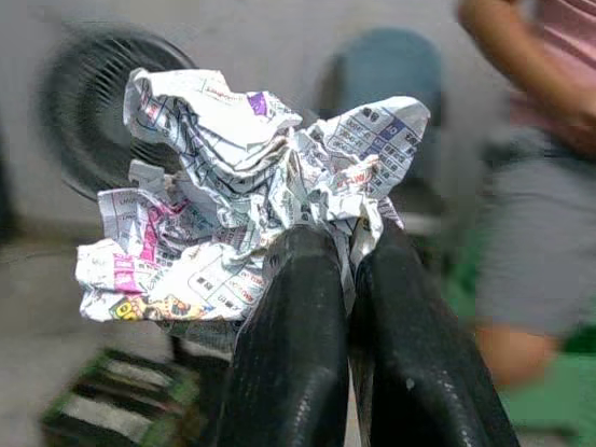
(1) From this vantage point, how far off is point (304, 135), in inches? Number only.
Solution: 4.4
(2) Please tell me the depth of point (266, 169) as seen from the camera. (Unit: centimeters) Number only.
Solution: 11.3
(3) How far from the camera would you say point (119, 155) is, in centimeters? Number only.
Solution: 63.9
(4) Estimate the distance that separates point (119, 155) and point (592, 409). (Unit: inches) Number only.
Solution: 41.0
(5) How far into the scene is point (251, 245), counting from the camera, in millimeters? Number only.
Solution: 113
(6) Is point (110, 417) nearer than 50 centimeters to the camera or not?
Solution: No.
